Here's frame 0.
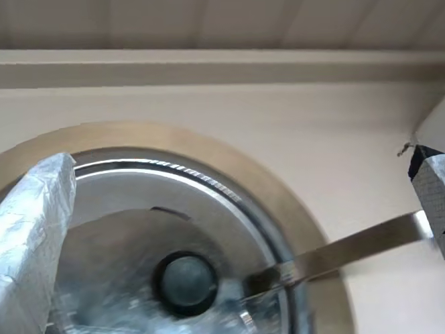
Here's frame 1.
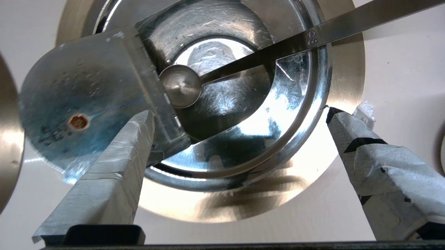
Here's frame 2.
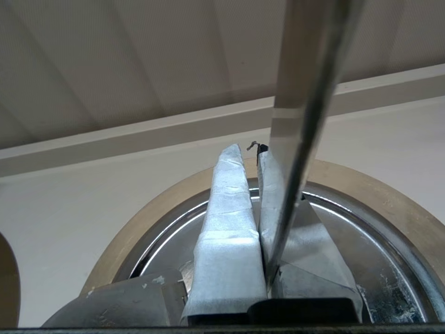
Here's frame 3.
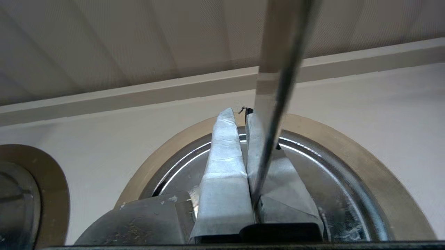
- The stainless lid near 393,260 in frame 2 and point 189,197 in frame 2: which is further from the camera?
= point 189,197 in frame 2
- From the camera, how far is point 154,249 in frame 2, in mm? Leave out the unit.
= 240
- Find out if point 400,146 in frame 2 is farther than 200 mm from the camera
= yes
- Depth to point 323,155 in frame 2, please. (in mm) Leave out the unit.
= 276
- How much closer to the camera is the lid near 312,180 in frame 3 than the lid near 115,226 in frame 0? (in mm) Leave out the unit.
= 70
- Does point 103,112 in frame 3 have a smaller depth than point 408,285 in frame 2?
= no
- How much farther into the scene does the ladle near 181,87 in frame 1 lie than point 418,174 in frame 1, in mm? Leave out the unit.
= 142
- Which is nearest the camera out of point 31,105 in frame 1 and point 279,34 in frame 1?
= point 31,105 in frame 1
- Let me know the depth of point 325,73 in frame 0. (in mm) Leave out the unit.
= 407
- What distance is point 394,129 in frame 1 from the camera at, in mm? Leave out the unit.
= 205
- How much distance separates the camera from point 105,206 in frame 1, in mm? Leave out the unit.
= 65
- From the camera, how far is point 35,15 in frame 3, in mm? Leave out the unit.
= 231
